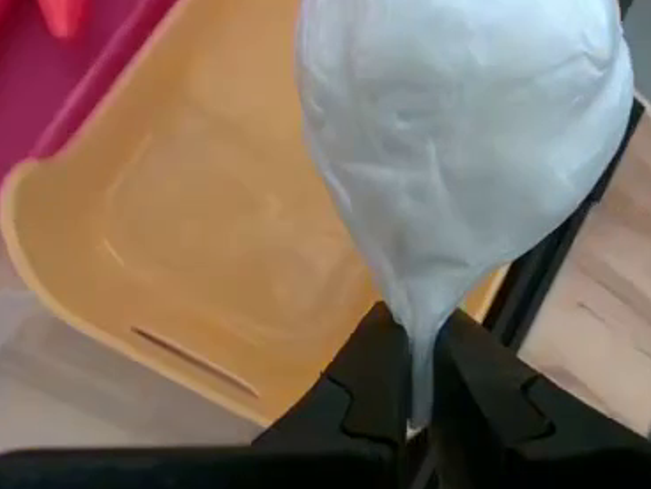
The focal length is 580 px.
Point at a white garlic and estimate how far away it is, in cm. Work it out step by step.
Location: (466, 85)
Endpoints: (337, 201), (634, 92)
Apparent span = sqrt((634 - 337)^2 + (201 - 92)^2) = 316 px
Actual span: about 4.7 cm
Depth = focal length * actual span / apparent span = 580 * 4.7 / 316 = 8.6 cm
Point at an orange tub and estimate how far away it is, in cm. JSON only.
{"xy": [193, 245], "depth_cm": 23.3}
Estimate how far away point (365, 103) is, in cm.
8.4
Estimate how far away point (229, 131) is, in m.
0.239
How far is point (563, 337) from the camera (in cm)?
30.0
